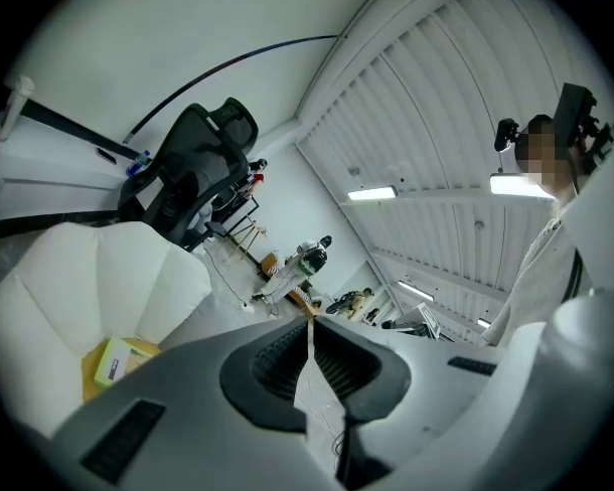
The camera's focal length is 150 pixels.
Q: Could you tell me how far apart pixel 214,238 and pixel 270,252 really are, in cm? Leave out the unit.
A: 121.3
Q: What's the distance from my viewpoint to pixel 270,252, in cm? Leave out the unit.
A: 330.4
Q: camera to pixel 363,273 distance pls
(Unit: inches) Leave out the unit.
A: 176.4
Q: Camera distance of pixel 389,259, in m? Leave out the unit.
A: 3.749
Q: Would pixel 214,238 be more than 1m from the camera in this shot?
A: yes
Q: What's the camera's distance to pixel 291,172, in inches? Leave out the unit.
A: 127.7
